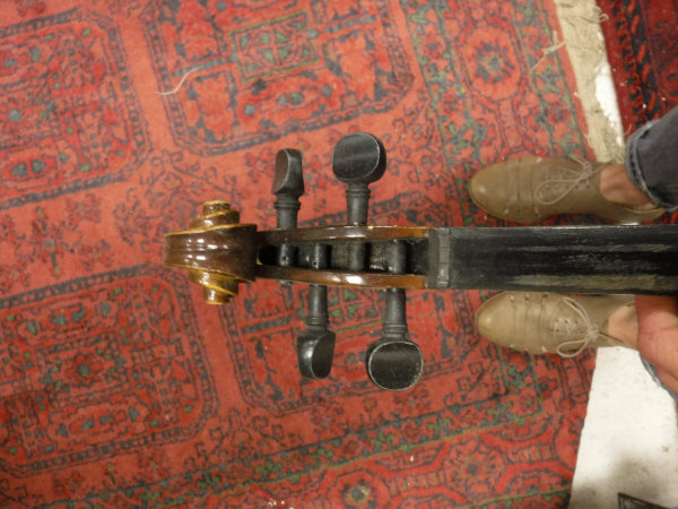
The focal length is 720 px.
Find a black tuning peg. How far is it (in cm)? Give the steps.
Pixel: (394, 339)
Edges: (393, 389), (398, 241)
Apparent size = sqrt((398 - 393)**2 + (389 - 241)**2) = 148 px
Actual size ~ 6.0 cm
Depth = focal length * actual size / apparent size = 720 * 6.0 / 148 = 29.2 cm
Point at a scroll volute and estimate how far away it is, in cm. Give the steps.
Pixel: (215, 251)
Edges: (203, 204), (227, 300)
Apparent size = sqrt((227 - 203)**2 + (300 - 204)**2) = 99 px
Actual size ~ 4.0 cm
Depth = focal length * actual size / apparent size = 720 * 4.0 / 99 = 29.1 cm
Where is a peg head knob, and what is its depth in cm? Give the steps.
Pixel: (394, 363)
Edges: (365, 362), (423, 365)
Apparent size = sqrt((423 - 365)**2 + (365 - 362)**2) = 58 px
Actual size ~ 2.3 cm
Depth = focal length * actual size / apparent size = 720 * 2.3 / 58 = 28.6 cm
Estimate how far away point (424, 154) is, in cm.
41.8
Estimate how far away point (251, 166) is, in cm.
42.2
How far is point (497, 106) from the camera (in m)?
0.42
